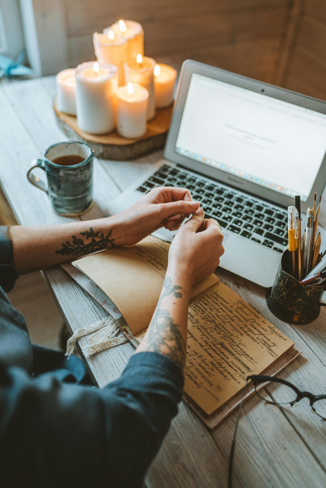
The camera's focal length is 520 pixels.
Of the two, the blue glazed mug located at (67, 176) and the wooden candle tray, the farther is the wooden candle tray.
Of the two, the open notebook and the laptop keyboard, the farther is the laptop keyboard.
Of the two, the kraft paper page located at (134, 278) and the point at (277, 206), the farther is the point at (277, 206).
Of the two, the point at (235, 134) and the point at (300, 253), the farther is the point at (235, 134).
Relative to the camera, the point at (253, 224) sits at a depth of 0.780 m.
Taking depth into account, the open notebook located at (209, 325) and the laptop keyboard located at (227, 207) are 0.227 m apart.
